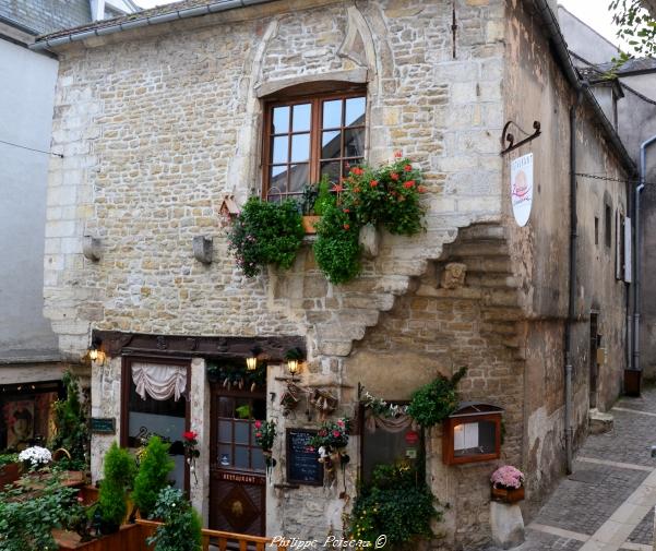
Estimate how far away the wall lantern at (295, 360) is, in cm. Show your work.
Opposite edges: (294, 347), (296, 375)
Physical span: about 35.9 cm
Apparent span = sqrt((296 - 294)^2 + (375 - 347)^2) = 28 px
Focal length: about 690 px
Distance from the camera = focal length * physical span / apparent span = 690 * 35.9 / 28 = 884.7 cm
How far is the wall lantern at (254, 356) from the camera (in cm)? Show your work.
Opposite edges: (255, 345), (251, 371)
Physical span: about 34.5 cm
Apparent span = sqrt((255 - 251)^2 + (371 - 345)^2) = 26 px
Distance from the camera = focal length * physical span / apparent span = 690 * 34.5 / 26 = 915.6 cm
